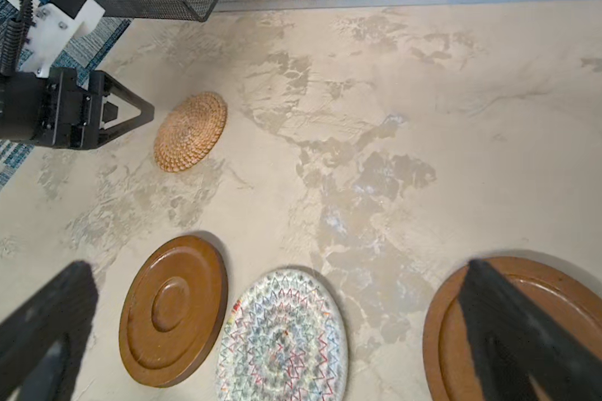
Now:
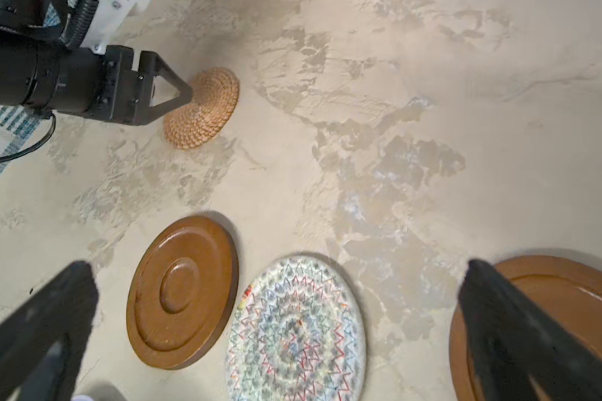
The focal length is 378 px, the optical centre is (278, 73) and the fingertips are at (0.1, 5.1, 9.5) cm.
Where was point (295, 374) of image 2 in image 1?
[282, 383]
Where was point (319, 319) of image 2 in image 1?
[304, 328]
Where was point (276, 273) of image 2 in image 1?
[263, 286]
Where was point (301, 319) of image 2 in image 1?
[287, 329]
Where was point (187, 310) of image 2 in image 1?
[178, 328]
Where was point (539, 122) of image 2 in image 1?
[501, 134]
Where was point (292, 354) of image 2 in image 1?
[279, 363]
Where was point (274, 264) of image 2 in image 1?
[261, 279]
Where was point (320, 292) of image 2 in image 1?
[304, 303]
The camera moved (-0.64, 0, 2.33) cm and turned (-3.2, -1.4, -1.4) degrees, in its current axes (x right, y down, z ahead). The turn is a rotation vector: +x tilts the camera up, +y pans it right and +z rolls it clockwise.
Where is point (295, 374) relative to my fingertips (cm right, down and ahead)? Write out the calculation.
In image 1: (282, 383)
Lens distortion: small
Without the rotation = (282, 383) rotated by (3.2, 1.4, 1.4) degrees = (284, 349)
Shift in y = 349 − 374 = -25 px
Pixels from centre = 349 − 73 = 276 px
Depth = (focal length × move down − pixels from centre × move ahead) ÷ shift = (378 × 0 − 276 × 2.33) ÷ (-25) = (0 − 643.08) ÷ (-25) = -643.08 ÷ (-25) = 25.7 cm
Right of the camera ≈ 1.1 cm
Down from the camera ≈ 19.2 cm
Offset = (right, down, depth) − fingertips = (1.1, 19.2, 25.7) − (0.1, 5.1, 9.5) = (1.0, 14.1, 16.2) cm
Between the fingers? no
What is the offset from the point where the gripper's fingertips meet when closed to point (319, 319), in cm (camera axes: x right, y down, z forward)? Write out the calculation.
In image 1: (304, 328)
Lens distortion: small
Without the rotation = (304, 328) rotated by (3.2, 1.4, 1.4) degrees = (306, 299)
Shift in y = 299 − 319 = -20 px
Pixels from centre = 299 − 73 = 226 px
Depth = (focal length × move down − pixels from centre × move ahead) ÷ shift = (378 × 0 − 226 × 2.33) ÷ (-20) = (0 − 526.58) ÷ (-20) = -526.58 ÷ (-20) = 26.3 cm
Right of the camera ≈ 2.9 cm
Down from the camera ≈ 16.0 cm
Offset = (right, down, depth) − fingertips = (2.9, 16.0, 26.3) − (0.1, 5.1, 9.5) = (2.8, 10.9, 16.8) cm
Between the fingers? no
